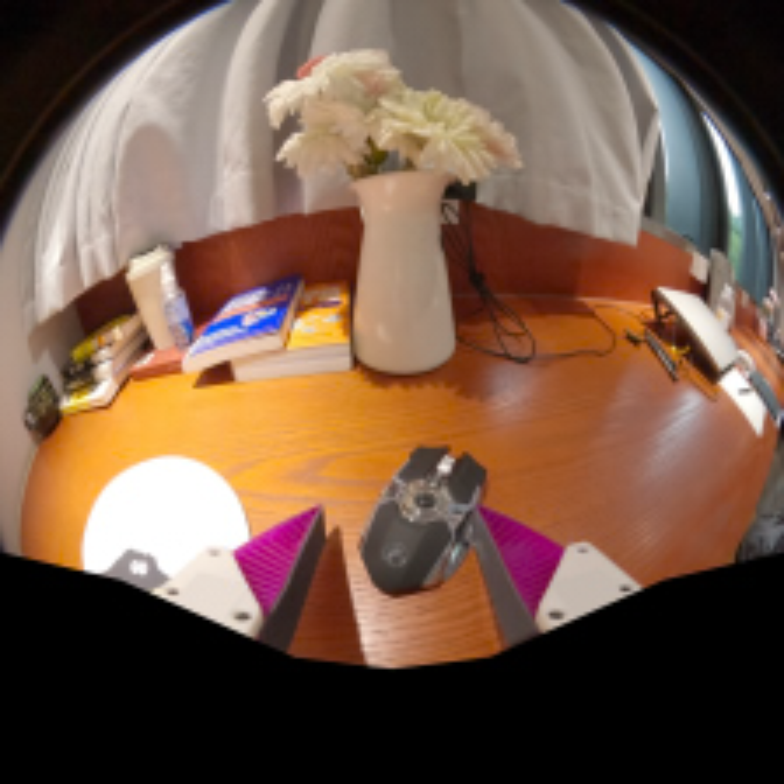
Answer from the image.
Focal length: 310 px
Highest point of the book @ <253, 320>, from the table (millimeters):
64
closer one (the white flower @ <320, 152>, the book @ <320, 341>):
white flower
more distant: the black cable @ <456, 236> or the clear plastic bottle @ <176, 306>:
black cable
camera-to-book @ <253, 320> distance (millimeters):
363
